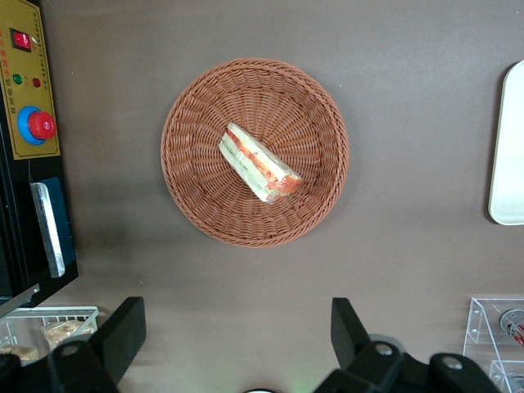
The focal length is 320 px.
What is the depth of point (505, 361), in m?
0.605
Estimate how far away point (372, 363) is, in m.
0.097
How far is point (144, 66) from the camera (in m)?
0.518
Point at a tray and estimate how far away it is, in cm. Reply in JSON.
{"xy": [508, 146], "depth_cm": 50.9}
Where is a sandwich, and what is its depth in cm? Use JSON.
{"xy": [258, 164], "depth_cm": 45.1}
